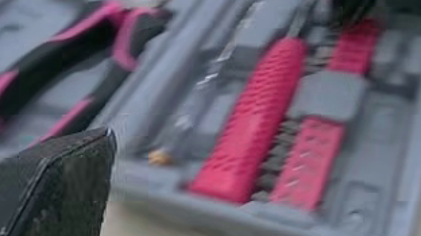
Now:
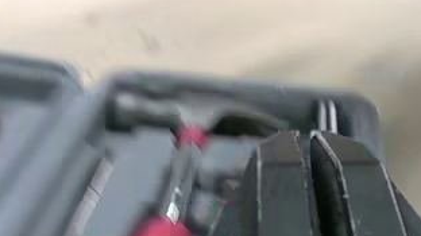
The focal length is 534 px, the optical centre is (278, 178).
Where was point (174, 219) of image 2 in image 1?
[296, 38]
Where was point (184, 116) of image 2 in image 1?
out of view
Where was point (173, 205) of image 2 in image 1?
[296, 29]
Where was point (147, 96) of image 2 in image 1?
out of view
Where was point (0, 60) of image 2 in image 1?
out of view
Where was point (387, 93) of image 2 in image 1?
out of view
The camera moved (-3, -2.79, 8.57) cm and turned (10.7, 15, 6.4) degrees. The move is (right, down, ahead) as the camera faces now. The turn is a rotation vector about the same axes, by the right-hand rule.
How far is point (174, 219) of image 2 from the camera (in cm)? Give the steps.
In image 1: (296, 38)
Lens distortion: small
Corrected for the turn = (296, 38) rotated by (-10.7, -15, -6.4) degrees = (145, 145)
Disparity in y = 145 - 219 = -74 px
Pixels from centre = 145 - 178 = -33 px
Depth = (focal length * move down - pixels from centre * move ahead) / disparity = (534 * (-2.79) - (-33) * 8.57) / (-74) = (-1489.86 - (-282.81)) / (-74) = -1207.05 / (-74) = 16.3 cm
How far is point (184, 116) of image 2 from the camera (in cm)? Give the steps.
In image 1: out of view, so can't triangulate
Depth: about 20.9 cm
